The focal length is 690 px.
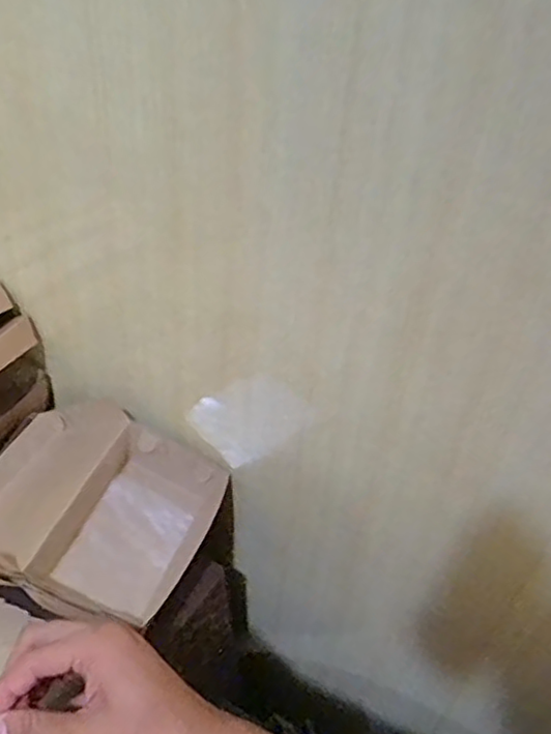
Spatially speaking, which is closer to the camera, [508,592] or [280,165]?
[280,165]

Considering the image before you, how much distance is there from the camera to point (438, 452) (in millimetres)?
519

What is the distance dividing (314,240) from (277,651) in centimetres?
52.5

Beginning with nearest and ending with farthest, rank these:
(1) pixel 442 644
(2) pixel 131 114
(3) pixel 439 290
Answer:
(3) pixel 439 290, (2) pixel 131 114, (1) pixel 442 644

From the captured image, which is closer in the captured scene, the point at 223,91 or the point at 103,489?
the point at 223,91

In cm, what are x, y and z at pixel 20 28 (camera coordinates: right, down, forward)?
(-19.4, -25.5, 53.1)

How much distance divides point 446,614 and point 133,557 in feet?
0.943

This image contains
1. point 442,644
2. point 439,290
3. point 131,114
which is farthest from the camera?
point 442,644

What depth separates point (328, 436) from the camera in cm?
57.8

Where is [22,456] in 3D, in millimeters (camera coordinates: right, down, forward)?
(-256, 90, 679)

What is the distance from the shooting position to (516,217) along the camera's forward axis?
1.319 feet

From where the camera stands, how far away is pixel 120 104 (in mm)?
513

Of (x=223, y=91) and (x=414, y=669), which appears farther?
(x=414, y=669)

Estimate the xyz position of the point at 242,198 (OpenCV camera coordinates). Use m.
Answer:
(-0.023, -0.116, 0.489)

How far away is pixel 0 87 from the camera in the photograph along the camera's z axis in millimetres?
579

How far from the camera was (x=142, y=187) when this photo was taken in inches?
21.57

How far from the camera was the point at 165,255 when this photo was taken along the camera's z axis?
574 mm

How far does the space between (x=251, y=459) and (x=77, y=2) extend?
39.2 cm

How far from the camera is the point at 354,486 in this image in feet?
1.947

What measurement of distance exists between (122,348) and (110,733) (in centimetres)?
39.0

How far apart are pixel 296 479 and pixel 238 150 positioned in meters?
0.298

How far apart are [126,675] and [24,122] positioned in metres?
0.454

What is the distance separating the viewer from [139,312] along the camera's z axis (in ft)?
2.071
